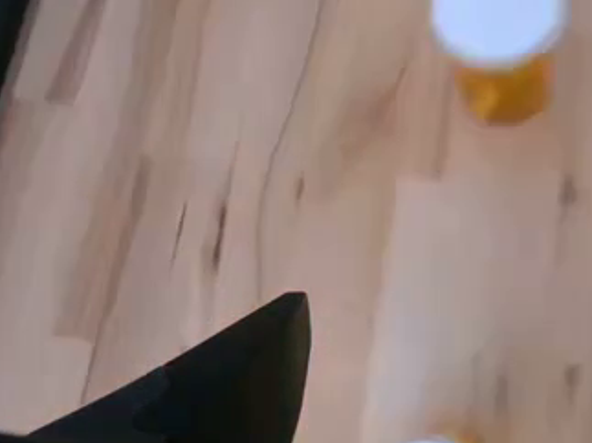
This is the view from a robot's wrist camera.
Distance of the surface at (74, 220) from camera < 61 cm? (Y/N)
Y
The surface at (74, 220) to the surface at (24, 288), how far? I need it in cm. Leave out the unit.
4.1
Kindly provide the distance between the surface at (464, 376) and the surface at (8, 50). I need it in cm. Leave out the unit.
30.3
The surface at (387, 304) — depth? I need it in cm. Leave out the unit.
25.4
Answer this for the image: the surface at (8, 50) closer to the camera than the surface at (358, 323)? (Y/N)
N
